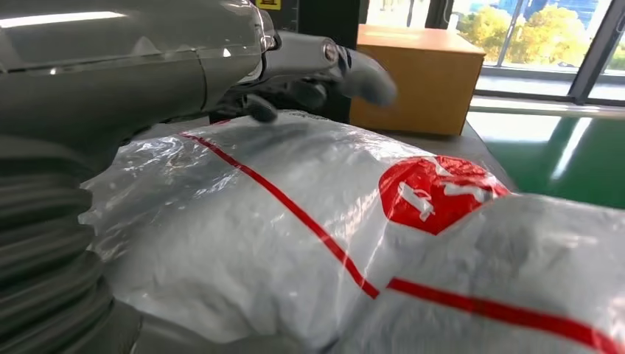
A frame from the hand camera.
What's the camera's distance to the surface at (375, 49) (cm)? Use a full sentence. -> The distance from the camera to the surface at (375, 49) is 36 cm.
